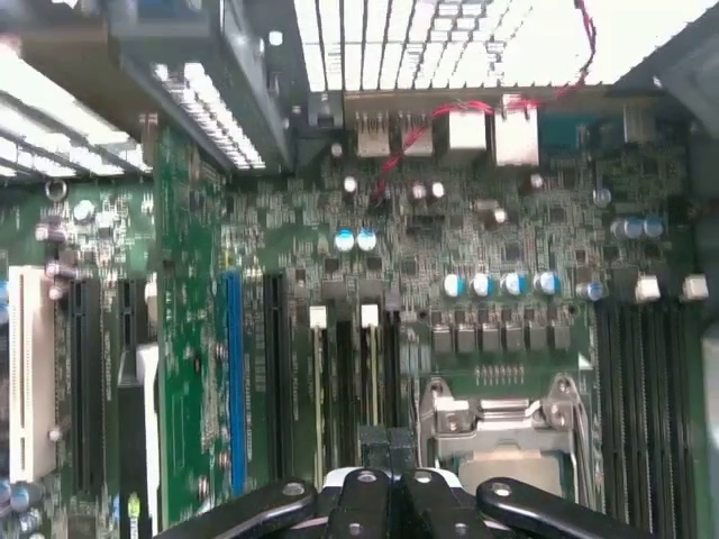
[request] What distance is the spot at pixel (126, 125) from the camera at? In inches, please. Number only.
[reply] 5.2
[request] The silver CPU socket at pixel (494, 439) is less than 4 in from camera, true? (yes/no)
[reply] No.
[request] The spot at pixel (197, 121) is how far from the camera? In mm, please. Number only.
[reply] 133
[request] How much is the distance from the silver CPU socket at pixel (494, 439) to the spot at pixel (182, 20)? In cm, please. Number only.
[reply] 18.1
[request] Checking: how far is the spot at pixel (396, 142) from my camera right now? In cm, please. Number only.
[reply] 18.4
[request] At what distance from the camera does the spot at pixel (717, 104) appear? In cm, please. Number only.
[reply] 14.2
